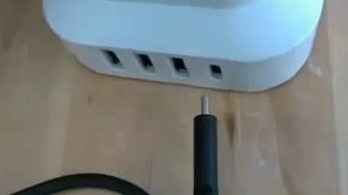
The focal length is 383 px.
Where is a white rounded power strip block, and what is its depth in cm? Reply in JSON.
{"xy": [184, 6], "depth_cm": 10.3}
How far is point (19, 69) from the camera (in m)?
0.142
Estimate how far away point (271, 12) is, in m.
0.100
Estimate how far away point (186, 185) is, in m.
0.118
